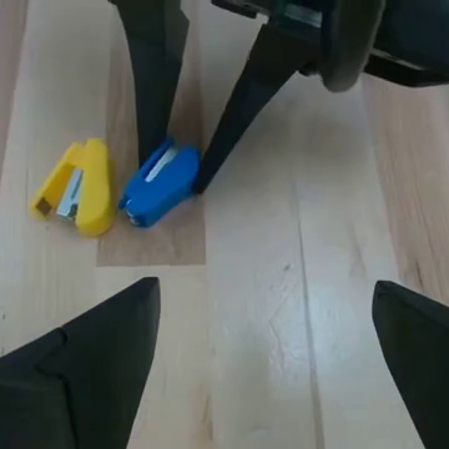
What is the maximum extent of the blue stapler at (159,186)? 4.1 cm
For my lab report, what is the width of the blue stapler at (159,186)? 2.2 cm
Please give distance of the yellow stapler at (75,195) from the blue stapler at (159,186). 3.4 cm
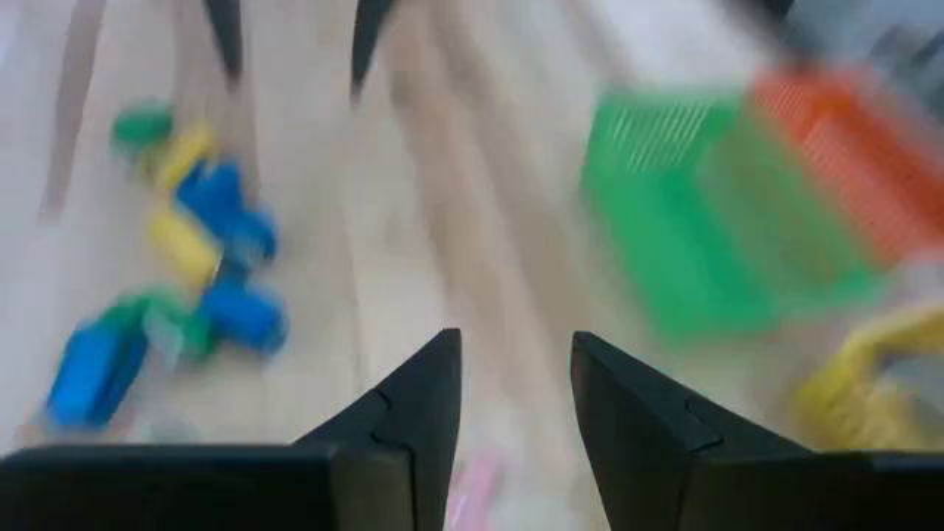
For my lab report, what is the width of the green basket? 12.0 cm
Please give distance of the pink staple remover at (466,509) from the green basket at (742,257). 23.6 cm
